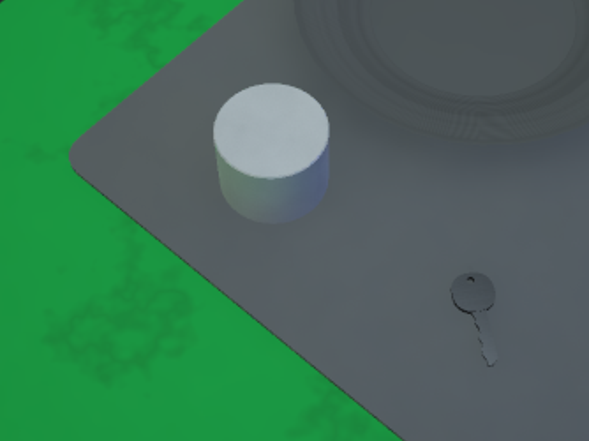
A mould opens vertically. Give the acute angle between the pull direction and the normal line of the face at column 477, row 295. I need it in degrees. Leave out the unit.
0
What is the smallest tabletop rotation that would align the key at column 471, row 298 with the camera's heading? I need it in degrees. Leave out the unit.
6
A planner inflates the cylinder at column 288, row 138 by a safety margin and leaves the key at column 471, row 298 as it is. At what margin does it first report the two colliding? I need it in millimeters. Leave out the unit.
84
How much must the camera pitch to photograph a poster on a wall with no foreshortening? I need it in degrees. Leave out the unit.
59
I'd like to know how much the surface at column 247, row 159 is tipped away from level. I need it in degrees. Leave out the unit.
0
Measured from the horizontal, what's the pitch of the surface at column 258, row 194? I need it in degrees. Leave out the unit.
90
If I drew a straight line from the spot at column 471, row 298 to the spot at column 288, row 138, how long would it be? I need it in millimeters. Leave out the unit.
123
